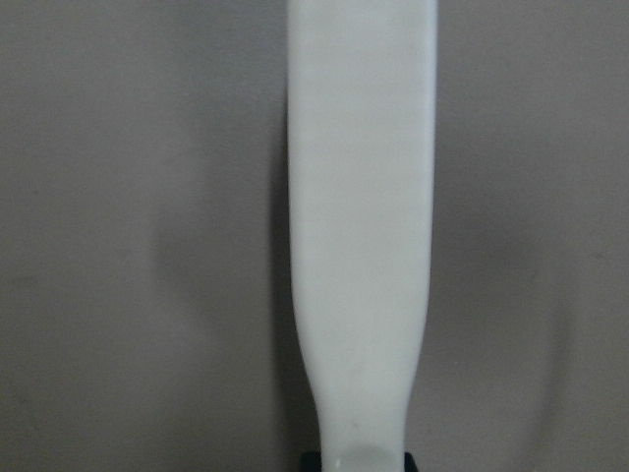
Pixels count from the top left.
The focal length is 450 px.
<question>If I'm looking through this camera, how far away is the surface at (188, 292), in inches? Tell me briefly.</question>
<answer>8.6 inches, roughly.</answer>
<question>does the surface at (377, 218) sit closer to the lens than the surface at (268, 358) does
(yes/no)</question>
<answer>yes</answer>
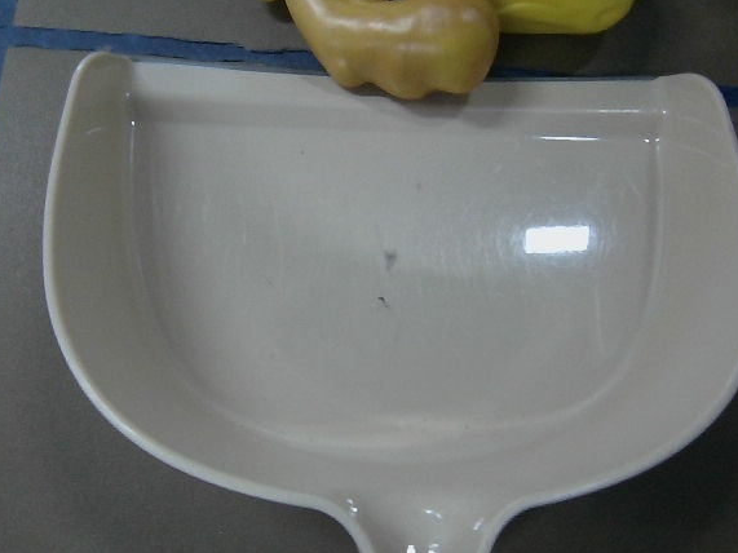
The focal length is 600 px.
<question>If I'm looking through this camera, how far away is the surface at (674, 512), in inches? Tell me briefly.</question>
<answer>8.5 inches, roughly.</answer>
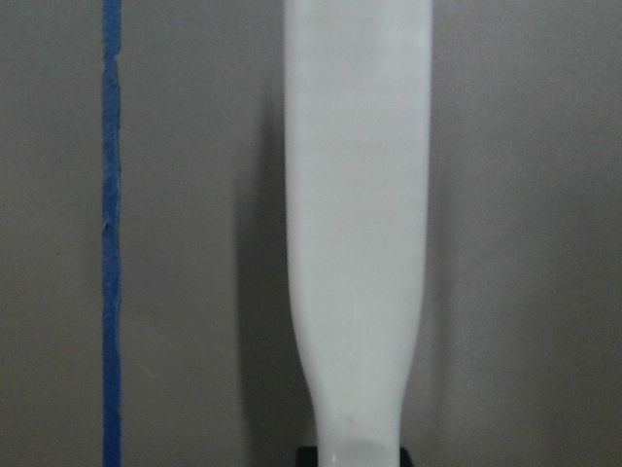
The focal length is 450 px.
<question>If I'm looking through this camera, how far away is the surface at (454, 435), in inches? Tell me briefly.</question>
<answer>9.2 inches, roughly.</answer>
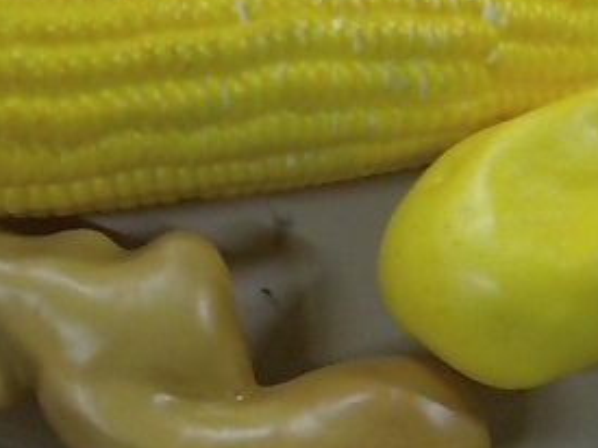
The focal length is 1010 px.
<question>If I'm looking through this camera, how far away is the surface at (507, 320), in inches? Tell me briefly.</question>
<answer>6.6 inches, roughly.</answer>
